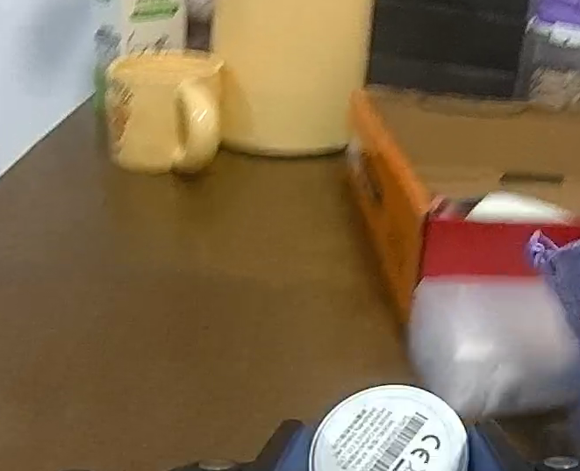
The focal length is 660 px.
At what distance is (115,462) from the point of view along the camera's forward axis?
0.808 feet

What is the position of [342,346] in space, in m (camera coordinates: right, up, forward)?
(0.026, -0.055, 0.321)

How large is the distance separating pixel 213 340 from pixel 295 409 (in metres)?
0.063

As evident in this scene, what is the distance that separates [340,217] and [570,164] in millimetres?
227

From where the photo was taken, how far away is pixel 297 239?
1.375 ft

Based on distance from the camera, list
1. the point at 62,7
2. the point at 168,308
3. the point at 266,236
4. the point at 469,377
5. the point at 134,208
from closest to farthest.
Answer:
the point at 469,377
the point at 168,308
the point at 266,236
the point at 134,208
the point at 62,7

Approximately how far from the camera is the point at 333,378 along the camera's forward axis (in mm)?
298

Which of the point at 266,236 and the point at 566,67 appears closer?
the point at 266,236

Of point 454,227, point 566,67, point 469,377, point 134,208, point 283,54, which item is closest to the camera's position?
point 469,377

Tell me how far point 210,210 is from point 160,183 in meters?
0.063

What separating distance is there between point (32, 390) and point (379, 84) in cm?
49.6

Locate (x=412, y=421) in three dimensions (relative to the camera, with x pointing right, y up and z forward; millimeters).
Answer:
(27, -41, 140)

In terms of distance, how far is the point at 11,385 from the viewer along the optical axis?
0.933 feet

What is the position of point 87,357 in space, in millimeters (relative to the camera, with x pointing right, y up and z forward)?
(-100, -58, 306)

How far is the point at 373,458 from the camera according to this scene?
13.5 centimetres

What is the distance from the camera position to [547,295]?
29.2 centimetres

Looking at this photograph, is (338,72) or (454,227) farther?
(338,72)

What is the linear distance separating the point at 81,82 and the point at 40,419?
0.625m

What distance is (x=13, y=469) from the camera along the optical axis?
0.239m

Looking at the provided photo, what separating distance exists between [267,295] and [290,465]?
0.786 ft

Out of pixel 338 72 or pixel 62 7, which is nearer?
pixel 338 72

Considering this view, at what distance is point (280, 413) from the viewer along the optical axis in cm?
27.5

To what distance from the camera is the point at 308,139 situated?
55.1cm
